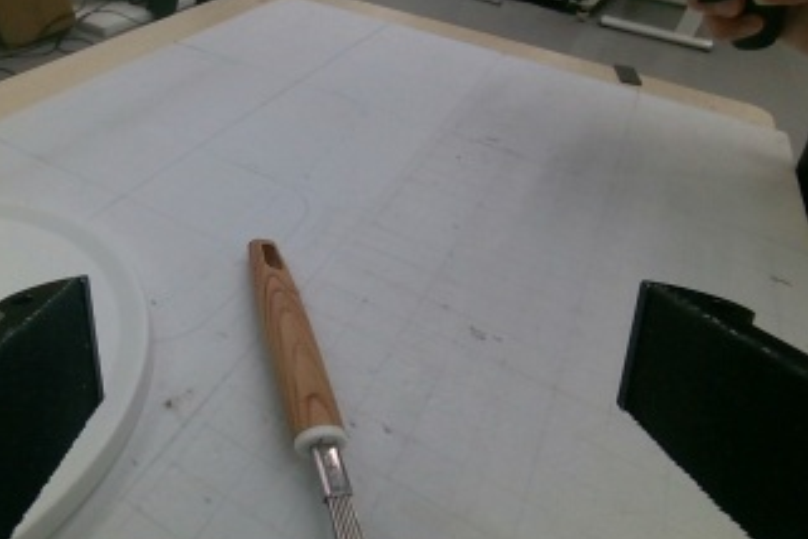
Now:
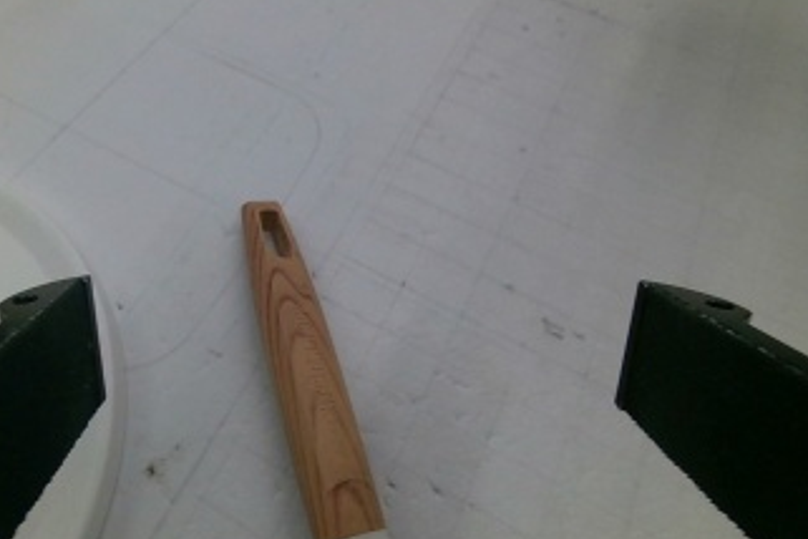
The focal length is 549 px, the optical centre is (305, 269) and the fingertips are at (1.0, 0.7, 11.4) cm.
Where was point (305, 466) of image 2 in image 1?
[286, 386]
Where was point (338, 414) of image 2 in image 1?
[312, 356]
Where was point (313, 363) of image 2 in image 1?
[296, 327]
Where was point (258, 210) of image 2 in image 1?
[260, 243]
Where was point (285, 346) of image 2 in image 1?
[276, 317]
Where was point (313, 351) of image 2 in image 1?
[296, 320]
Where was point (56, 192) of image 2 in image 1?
[114, 233]
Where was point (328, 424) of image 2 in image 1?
[304, 359]
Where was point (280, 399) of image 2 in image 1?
[270, 355]
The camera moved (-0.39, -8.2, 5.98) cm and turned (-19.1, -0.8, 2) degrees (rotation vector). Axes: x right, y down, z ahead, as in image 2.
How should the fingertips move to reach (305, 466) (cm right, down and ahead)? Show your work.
Match in image 1: (286, 386)
Lens distortion: small
With the camera's turn undone = (286, 386) rotated by (19.1, 0.8, -2) degrees = (295, 201)
Parallax in y = 201 - 466 = -265 px
Pixels from centre = 201 - 269 = -68 px
Depth = (focal length * move down - pixels from centre * move ahead) / parallax = (549 * (-8.2) - (-68) * 5.98) / (-265) = (-4501.8 - (-406.64)) / (-265) = -4095.16 / (-265) = 15.5 cm
Right of the camera = (x - centre x) * depth / focal length = (305 - 305) * 15.5 / 549 = 0.0 cm
Down from the camera = (y - centre y) * depth / focal length = (466 - 269) * 15.5 / 549 = 5.6 cm
Offset = (right, down, depth) - fingertips = (0.0, 5.6, 15.5) - (1.0, 0.7, 11.4) = (-1.0, 4.9, 4.1) cm
Would the fingertips close on that exact spot? no
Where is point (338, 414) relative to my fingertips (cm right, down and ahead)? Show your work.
Match in image 1: (312, 356)
Lens distortion: small
With the camera's turn undone = (312, 356) rotated by (19.1, 0.8, -2) degrees = (320, 171)
Parallax in y = 171 - 414 = -243 px
Pixels from centre = 171 - 269 = -98 px
Depth = (focal length * move down - pixels from centre * move ahead) / parallax = (549 * (-8.2) - (-98) * 5.98) / (-243) = (-4501.8 - (-586.04)) / (-243) = -3915.76 / (-243) = 16.1 cm
Right of the camera = (x - centre x) * depth / focal length = (338 - 305) * 16.1 / 549 = 1.0 cm
Down from the camera = (y - centre y) * depth / focal length = (414 - 269) * 16.1 / 549 = 4.3 cm
Offset = (right, down, depth) - fingertips = (1.0, 4.3, 16.1) - (1.0, 0.7, 11.4) = (0.0, 3.6, 4.7) cm
Would the fingertips close on that exact spot? no
